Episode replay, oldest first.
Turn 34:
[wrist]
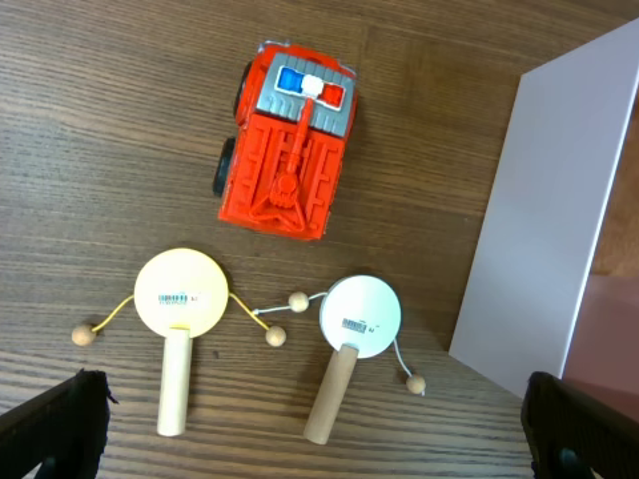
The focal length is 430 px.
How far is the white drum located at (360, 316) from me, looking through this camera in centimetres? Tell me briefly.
Close to 25.8 centimeters.
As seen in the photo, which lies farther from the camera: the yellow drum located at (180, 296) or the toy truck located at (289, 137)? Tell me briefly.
The yellow drum, by depth.
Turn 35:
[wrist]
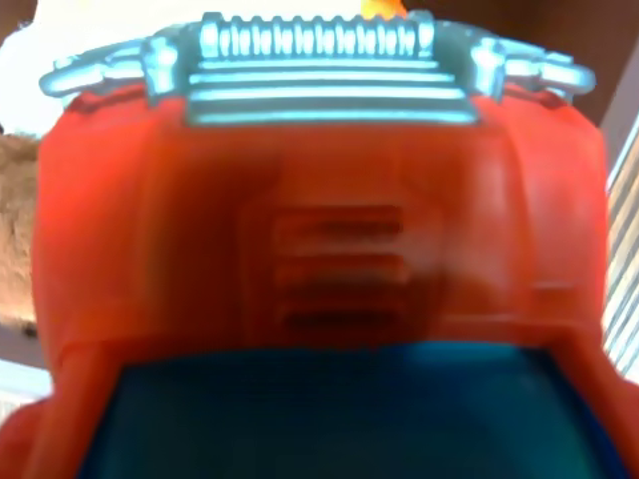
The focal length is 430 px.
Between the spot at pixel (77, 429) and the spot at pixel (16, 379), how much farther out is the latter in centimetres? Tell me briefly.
Roughly 9.1 centimeters.
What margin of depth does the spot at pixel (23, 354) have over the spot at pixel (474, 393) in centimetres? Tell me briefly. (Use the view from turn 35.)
by 9.2 centimeters
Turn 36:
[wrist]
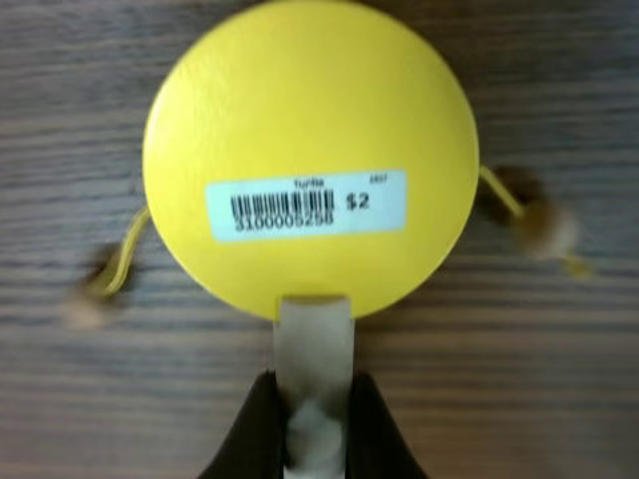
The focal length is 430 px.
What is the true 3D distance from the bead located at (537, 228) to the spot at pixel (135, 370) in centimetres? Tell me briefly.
They're about 10.2 centimeters apart.
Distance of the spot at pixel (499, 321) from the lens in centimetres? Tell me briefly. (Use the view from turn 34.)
The spot at pixel (499, 321) sits about 24.2 centimeters away.
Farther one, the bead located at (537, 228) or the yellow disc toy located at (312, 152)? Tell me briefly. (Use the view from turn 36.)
The bead is further.
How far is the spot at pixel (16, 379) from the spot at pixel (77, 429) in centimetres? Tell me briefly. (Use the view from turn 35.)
It's about 11.9 centimeters.
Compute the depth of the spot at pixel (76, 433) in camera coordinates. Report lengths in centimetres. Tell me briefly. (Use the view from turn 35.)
Close to 5.6 centimeters.
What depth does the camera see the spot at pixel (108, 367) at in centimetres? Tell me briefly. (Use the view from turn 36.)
The camera is 11.1 centimeters from the spot at pixel (108, 367).
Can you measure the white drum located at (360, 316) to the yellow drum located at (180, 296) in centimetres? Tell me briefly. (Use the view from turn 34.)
I get 10.4 centimeters.
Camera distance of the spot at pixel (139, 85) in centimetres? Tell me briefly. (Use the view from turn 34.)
The camera is 23.7 centimeters from the spot at pixel (139, 85).
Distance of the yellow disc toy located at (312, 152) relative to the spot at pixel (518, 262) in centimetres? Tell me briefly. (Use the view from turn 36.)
The distance is about 5.8 centimeters.
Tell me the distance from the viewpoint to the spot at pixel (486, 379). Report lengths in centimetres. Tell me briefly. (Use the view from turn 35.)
Somewhere near 6.3 centimeters.
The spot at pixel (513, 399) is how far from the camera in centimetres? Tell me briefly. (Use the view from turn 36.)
About 12.2 centimeters from the camera.
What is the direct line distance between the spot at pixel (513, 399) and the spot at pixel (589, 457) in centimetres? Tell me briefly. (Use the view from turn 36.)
4.6 centimeters or so.
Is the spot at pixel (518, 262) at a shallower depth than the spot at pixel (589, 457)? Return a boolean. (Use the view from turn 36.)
True
